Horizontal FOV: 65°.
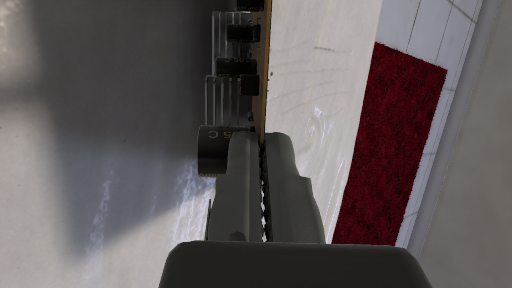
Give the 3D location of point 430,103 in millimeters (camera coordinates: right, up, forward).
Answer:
(926, 215, 2118)

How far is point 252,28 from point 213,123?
0.06 m

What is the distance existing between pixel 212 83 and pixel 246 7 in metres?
0.09

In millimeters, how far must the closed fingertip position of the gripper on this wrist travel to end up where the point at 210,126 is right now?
31

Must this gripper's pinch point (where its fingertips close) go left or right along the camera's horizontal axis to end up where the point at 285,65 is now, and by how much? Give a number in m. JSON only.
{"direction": "right", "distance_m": 0.028}

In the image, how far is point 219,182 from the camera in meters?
0.12

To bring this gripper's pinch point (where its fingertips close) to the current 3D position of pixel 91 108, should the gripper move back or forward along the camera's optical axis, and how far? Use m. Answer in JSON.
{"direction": "forward", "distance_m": 0.095}

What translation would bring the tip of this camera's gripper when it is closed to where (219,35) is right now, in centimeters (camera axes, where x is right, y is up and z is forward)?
(-2.8, 7.9, 11.3)

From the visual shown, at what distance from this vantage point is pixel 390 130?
1820mm

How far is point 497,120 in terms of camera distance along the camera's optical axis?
229.0 cm

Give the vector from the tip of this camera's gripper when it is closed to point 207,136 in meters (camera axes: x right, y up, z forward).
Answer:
(-0.024, 0.006, 0.012)

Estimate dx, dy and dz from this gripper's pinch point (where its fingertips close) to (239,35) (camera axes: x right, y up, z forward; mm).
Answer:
(-11, 61, 46)

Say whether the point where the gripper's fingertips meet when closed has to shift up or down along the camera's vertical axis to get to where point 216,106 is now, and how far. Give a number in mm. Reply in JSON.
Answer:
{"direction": "up", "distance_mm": 25}

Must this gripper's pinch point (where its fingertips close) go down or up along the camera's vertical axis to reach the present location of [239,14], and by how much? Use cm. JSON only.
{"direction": "up", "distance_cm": 9.2}

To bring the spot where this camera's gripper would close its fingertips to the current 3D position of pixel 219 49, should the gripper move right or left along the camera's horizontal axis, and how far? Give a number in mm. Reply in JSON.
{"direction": "left", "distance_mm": 28}

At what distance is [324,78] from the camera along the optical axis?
1.518ft

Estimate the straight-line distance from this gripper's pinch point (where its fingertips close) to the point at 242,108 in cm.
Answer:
8.0

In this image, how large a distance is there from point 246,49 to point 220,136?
5.23 inches

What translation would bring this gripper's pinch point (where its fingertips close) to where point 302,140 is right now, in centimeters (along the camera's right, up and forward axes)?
(5.3, 0.7, 29.8)

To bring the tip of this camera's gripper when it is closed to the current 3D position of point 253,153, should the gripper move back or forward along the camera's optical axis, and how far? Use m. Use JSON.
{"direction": "back", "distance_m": 0.023}
